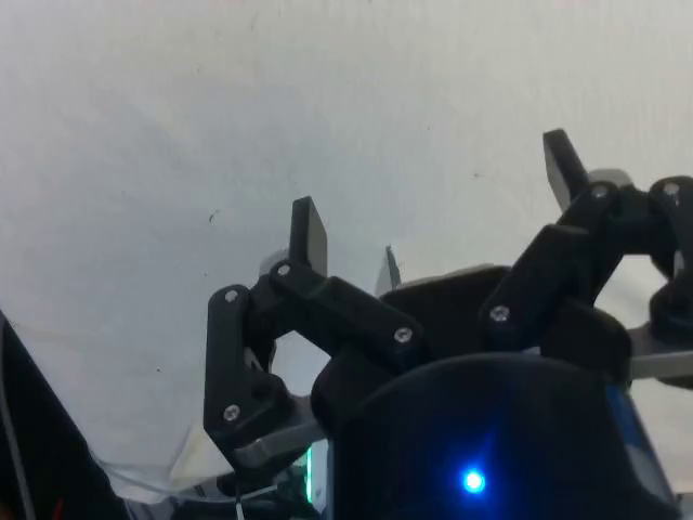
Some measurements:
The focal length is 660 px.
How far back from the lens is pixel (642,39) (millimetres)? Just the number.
473
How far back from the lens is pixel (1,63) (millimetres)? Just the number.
485
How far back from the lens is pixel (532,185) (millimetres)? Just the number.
549
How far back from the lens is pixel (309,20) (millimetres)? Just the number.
464
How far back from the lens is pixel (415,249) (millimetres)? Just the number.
591
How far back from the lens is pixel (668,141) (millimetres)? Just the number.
524
